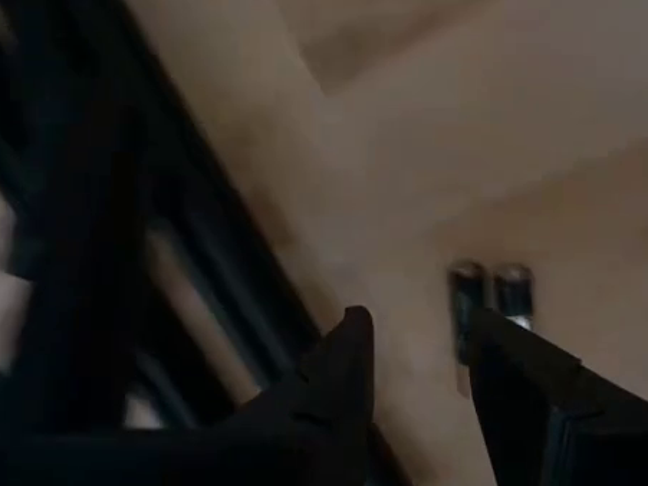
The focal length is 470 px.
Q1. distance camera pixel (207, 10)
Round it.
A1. I'd estimate 14 centimetres.

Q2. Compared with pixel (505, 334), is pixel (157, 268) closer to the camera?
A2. No.

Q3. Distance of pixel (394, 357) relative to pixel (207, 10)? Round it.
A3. 12 centimetres

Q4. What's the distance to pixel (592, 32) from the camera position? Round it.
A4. Around 11 centimetres.

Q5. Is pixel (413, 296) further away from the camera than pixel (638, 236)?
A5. Yes.

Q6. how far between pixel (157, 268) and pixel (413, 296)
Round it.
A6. 8 centimetres

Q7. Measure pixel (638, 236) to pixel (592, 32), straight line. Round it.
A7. My estimate is 5 centimetres.

